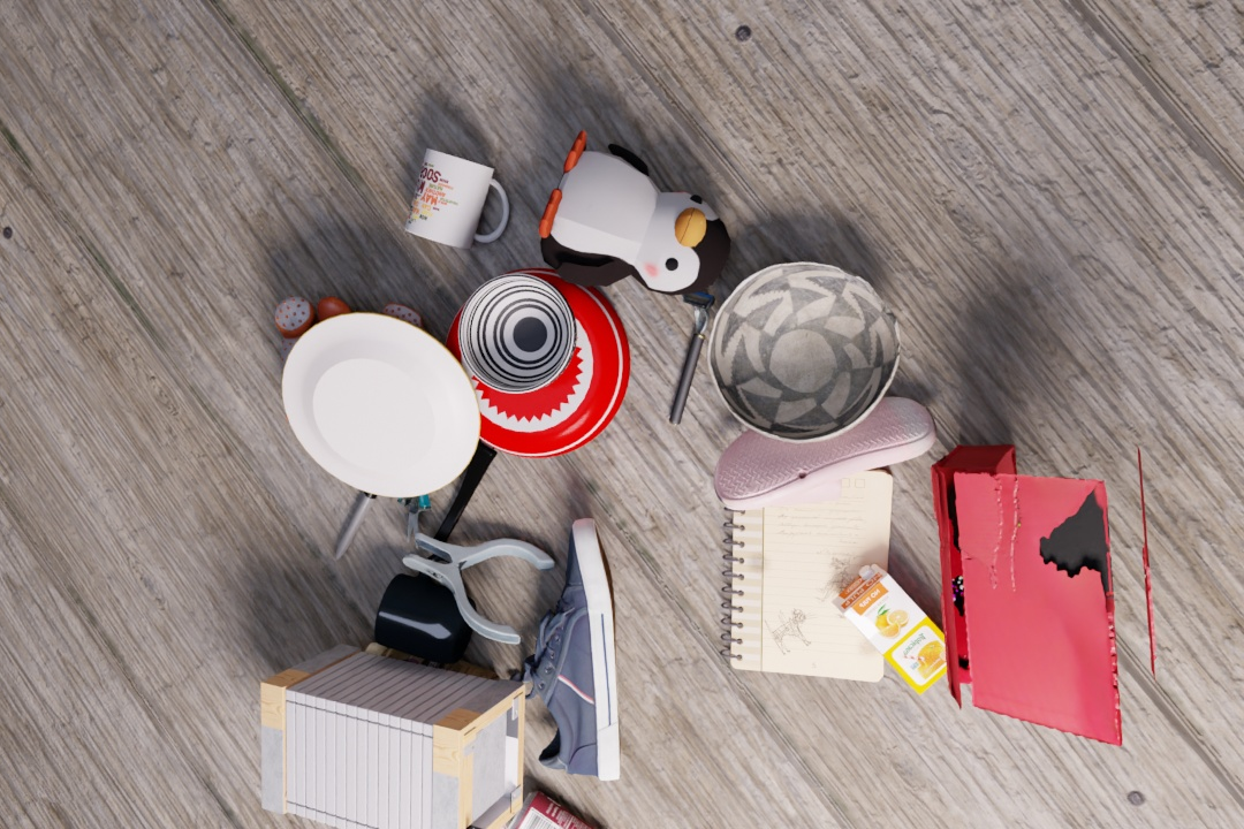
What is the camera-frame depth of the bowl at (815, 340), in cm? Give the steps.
Opposite edges: (707, 349), (901, 349)
Real span parallel to the image plane ≈ 19.3 cm
Span in the image = 901 - 707 = 194 px
Focal length ≈ 1060 px
Distance = focal length · real span / span in the image = 1060 · 19.3 / 194 = 105.5 cm
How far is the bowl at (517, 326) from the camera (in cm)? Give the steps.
Opposite edges: (517, 273), (517, 394)
Real span parallel to the image plane ≈ 12.4 cm
Span in the image = 394 - 273 = 121 px
Distance = focal length · real span / span in the image = 1060 · 12.4 / 121 = 108.6 cm
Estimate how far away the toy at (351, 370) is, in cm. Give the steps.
Opposite edges: (282, 377), (439, 377)
Real span parallel to the image plane ≈ 17.9 cm
Span in the image = 439 - 282 = 157 px
Distance = focal length · real span / span in the image = 1060 · 17.9 / 157 = 120.9 cm
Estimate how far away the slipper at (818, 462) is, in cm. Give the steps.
Opposite edges: (714, 478), (934, 425)
Real span parallel to the image plane ≈ 22.6 cm
Span in the image = √((934 - 714)² + (478 - 425)²) = 226 px
Distance = focal length · real span / span in the image = 1060 · 22.6 / 226 = 106.0 cm
